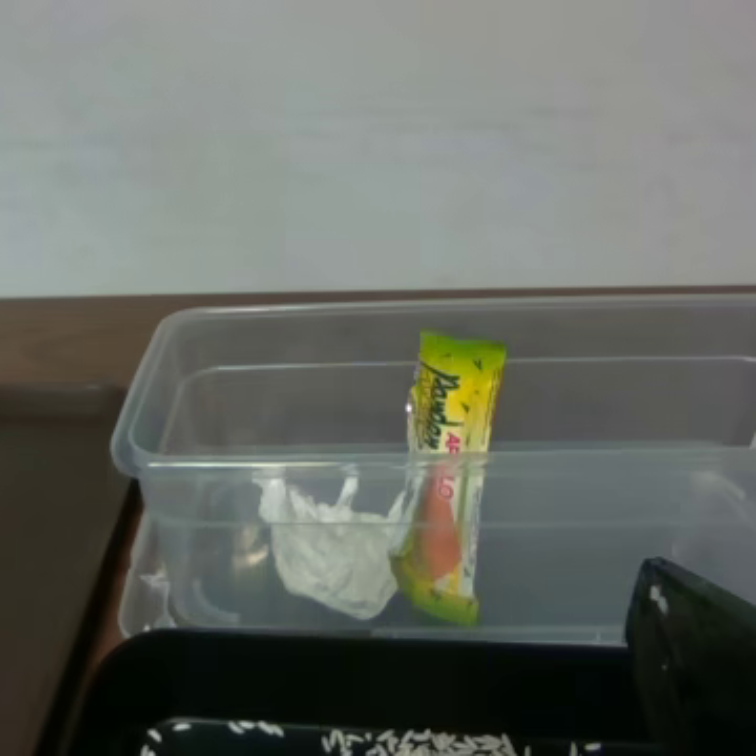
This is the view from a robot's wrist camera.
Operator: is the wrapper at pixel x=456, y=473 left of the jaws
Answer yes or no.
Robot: no
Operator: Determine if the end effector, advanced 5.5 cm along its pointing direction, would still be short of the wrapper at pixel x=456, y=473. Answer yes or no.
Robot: yes
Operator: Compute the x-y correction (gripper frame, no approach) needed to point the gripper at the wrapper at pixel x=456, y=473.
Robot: right: 6.1 cm; down: 5.9 cm
